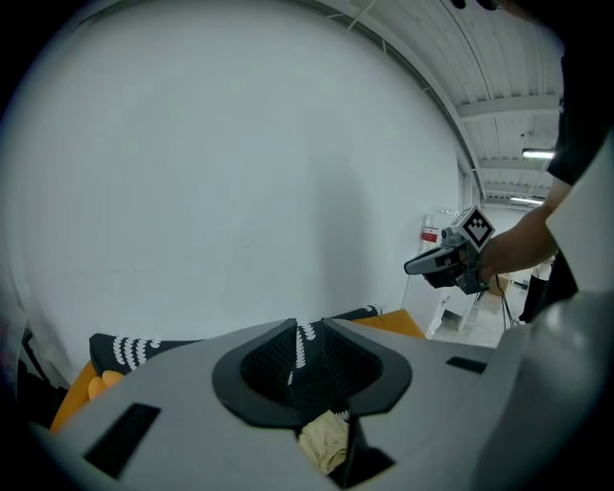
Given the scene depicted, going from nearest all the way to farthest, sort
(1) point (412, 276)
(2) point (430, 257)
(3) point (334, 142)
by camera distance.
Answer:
1. (2) point (430, 257)
2. (3) point (334, 142)
3. (1) point (412, 276)

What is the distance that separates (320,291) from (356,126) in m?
0.814

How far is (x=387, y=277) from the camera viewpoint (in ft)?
2.715

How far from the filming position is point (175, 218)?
36.4 cm

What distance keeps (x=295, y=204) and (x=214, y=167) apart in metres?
0.307

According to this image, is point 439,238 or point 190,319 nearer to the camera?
point 190,319

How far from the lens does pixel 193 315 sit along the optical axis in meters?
0.425

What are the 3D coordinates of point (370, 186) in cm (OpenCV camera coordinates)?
(31.3, -29.5, 65.6)

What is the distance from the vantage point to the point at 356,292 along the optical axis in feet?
2.395

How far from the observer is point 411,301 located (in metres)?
0.945

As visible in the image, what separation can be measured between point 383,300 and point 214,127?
48.24 inches

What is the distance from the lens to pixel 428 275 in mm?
252

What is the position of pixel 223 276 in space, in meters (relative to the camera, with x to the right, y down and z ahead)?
(-0.296, 0.108, 0.458)

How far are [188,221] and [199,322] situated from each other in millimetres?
378

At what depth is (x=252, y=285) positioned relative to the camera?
0.507 meters

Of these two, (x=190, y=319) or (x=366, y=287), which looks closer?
(x=190, y=319)

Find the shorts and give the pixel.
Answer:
[326, 442]

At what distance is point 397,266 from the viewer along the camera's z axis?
2.816 feet
